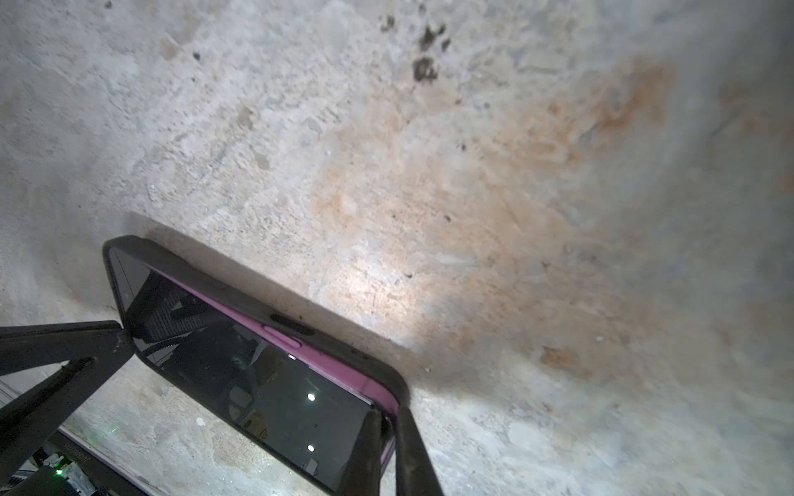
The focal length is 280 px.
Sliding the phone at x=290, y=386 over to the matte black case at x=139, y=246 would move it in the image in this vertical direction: up.
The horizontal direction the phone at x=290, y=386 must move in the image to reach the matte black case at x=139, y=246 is left.
